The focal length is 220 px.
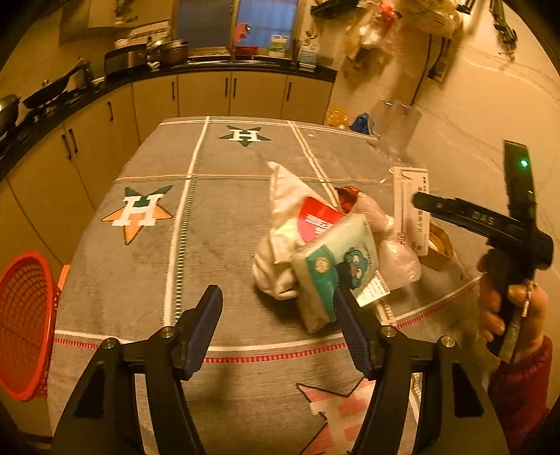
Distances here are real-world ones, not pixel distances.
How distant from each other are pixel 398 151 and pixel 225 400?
0.599m

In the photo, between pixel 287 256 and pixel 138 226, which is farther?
pixel 138 226

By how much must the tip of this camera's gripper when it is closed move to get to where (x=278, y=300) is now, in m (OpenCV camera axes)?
(0.001, 0.028, 0.060)

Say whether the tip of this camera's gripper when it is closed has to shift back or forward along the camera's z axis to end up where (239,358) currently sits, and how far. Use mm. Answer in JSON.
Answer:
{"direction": "forward", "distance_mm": 19}

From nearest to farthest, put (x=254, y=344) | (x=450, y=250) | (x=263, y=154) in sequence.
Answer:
(x=254, y=344) → (x=450, y=250) → (x=263, y=154)

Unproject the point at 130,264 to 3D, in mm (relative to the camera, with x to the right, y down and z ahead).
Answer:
(-153, 33, 183)

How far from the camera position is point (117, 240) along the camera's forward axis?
0.197 metres

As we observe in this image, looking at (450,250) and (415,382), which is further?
(450,250)

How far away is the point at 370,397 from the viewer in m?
0.134

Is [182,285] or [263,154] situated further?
[263,154]

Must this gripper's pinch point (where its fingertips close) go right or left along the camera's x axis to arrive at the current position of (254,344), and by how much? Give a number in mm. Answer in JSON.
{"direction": "left", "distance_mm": 20}

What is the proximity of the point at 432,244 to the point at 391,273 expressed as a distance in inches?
6.52

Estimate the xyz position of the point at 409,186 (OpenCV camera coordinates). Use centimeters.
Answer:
(16.0, -5.7, 22.4)

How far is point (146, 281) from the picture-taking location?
176 millimetres

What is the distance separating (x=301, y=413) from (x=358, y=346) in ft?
0.349

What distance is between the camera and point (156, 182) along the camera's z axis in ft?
0.900

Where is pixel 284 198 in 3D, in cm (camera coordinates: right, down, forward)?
(0.4, -2.4, 14.8)

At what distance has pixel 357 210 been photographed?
185 mm

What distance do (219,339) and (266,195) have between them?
194mm

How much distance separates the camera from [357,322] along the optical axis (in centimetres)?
8.3

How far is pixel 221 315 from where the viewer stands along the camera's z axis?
17.2 cm

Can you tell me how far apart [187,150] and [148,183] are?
11.1 cm

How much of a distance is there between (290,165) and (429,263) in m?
0.271

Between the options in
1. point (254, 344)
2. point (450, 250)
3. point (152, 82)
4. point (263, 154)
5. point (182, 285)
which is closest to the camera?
point (254, 344)

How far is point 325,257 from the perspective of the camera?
13.3 cm

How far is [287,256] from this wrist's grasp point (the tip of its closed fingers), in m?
0.023

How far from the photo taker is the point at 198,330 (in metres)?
0.081
